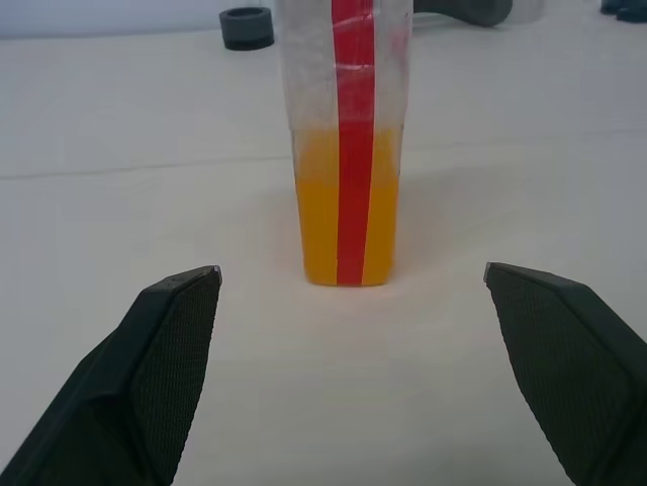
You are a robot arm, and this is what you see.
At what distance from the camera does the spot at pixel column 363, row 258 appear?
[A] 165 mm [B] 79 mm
A
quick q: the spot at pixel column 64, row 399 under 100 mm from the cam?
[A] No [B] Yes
B
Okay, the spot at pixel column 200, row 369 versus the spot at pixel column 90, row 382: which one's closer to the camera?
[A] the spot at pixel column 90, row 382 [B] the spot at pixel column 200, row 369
A
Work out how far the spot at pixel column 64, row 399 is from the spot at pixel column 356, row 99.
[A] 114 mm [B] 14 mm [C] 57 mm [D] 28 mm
A
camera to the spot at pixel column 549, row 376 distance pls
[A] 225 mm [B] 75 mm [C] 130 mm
B
